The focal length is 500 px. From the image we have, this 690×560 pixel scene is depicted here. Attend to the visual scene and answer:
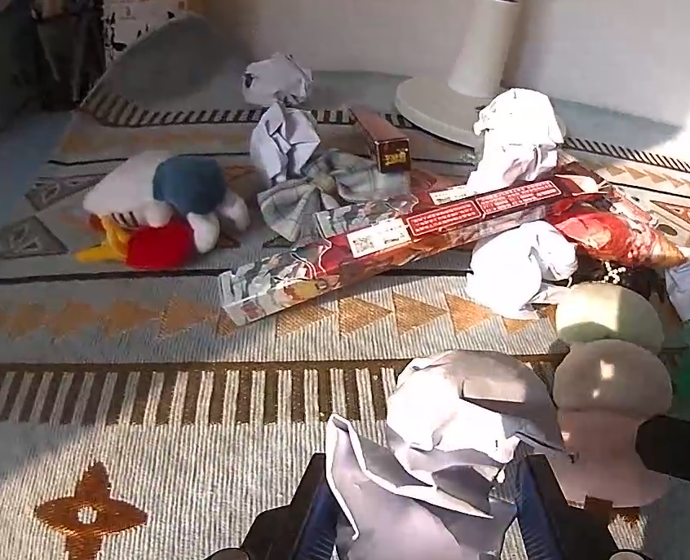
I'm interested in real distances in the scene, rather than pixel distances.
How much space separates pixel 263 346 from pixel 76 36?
1.283 feet

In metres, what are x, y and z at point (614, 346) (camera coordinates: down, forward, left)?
(0.025, 0.175, -0.105)

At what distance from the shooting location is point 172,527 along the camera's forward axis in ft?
0.476

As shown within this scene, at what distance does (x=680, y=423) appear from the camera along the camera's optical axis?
0.122m

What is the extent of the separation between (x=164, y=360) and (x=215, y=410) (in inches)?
1.38

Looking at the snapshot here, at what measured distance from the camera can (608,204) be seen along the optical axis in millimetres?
218

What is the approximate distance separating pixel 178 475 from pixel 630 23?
0.601 m

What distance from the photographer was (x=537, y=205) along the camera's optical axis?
0.206 meters

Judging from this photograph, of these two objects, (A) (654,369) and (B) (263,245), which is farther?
(B) (263,245)

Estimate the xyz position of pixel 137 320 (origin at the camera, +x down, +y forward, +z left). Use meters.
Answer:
(0.016, 0.216, 0.095)

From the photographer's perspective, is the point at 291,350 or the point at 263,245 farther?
the point at 263,245

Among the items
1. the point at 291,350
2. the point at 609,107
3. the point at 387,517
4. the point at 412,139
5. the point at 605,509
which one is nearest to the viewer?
the point at 387,517

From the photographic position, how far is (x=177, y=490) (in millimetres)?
156

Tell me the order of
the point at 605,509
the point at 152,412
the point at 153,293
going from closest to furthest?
1. the point at 605,509
2. the point at 152,412
3. the point at 153,293

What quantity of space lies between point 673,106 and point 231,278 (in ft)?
1.973

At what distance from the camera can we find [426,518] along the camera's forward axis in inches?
3.51

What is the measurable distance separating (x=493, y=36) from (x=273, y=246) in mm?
296

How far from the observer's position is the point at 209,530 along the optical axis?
0.479ft

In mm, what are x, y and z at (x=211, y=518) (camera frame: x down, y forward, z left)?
(77, 150, 47)

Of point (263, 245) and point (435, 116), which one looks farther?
point (435, 116)

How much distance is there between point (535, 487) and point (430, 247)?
134 millimetres

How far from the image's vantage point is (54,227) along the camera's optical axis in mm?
266

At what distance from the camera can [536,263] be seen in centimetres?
20.8
